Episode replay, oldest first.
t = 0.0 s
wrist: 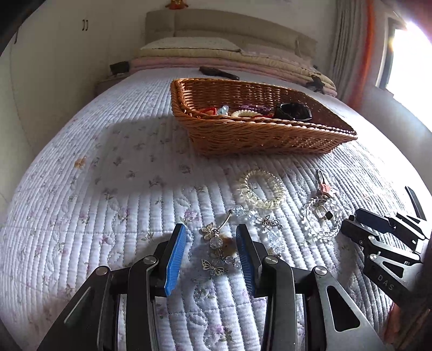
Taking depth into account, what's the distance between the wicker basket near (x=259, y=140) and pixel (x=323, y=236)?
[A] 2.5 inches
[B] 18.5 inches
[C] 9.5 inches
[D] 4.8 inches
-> [D]
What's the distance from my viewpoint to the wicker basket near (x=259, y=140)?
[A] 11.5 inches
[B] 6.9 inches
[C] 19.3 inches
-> [B]
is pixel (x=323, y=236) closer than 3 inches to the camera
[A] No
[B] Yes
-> [A]
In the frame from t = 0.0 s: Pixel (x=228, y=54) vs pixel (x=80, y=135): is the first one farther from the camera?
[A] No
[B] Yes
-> [B]
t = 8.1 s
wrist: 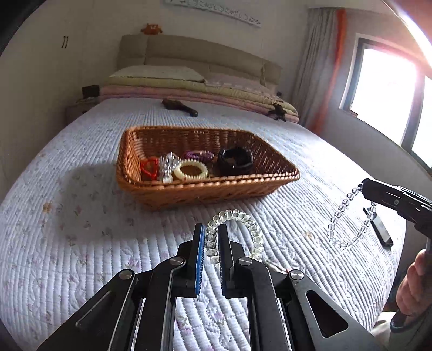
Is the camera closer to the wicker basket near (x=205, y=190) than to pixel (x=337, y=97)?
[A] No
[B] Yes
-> [B]
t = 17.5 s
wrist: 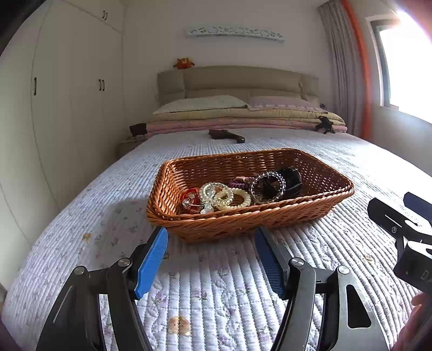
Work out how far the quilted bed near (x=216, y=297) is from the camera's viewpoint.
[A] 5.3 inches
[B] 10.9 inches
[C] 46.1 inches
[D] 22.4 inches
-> [A]
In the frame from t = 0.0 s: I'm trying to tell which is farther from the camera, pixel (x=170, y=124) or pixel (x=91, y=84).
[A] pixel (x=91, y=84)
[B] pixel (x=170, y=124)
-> [A]
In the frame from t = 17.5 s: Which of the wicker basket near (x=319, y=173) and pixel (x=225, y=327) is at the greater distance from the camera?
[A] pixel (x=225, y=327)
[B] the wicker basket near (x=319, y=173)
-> [B]
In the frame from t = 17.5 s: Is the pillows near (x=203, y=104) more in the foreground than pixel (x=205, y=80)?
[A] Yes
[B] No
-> [A]
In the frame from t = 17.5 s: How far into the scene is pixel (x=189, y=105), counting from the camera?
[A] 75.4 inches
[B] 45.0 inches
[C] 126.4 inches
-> [B]
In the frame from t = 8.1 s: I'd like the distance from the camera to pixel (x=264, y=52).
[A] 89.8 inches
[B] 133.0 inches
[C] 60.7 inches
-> [C]
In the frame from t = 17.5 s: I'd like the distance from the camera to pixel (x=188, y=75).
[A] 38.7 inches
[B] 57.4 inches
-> [B]
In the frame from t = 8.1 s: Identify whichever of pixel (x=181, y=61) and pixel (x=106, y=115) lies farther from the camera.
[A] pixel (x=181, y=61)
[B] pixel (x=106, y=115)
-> [A]
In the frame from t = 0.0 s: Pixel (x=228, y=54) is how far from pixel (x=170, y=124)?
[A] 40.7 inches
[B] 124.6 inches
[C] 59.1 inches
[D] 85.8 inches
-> [A]
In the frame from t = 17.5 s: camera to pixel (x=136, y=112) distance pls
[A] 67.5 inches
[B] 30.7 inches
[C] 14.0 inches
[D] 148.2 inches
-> [A]
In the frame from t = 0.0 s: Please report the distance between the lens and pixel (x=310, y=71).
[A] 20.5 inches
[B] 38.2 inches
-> [B]
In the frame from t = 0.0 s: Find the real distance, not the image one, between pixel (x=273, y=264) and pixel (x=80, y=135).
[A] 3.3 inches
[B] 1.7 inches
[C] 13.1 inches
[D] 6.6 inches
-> [C]
